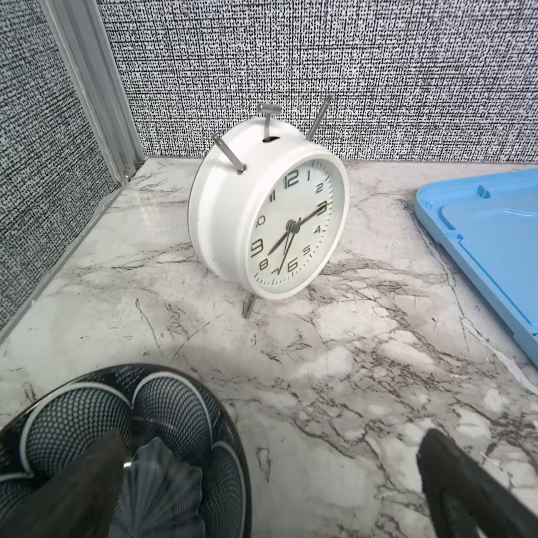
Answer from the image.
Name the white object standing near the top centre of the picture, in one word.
Clock

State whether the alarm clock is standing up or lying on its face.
The alarm clock is standing up.

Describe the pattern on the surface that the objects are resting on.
It has a marble pattern, with dark veins running over a pale background.

How far is the black patterned plate seen at (48, 433) laterally from where the fingertips are? Use a full sentence.
Lining my fingers up with the black patterned plate seen at (48, 433) takes a sideways move of 99mm to the left.

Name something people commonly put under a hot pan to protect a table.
A trivet

